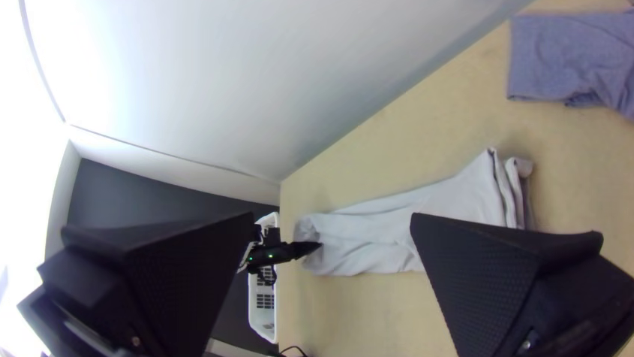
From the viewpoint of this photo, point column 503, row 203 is 0.288 metres away.
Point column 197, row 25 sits 0.495 metres from the camera.
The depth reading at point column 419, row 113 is 0.493 metres.
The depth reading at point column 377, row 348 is 0.456 metres.
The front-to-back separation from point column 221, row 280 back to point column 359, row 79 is 0.598 metres.
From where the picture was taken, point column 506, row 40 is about 0.313 metres away.
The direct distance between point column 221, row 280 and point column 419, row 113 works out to 0.509 metres.
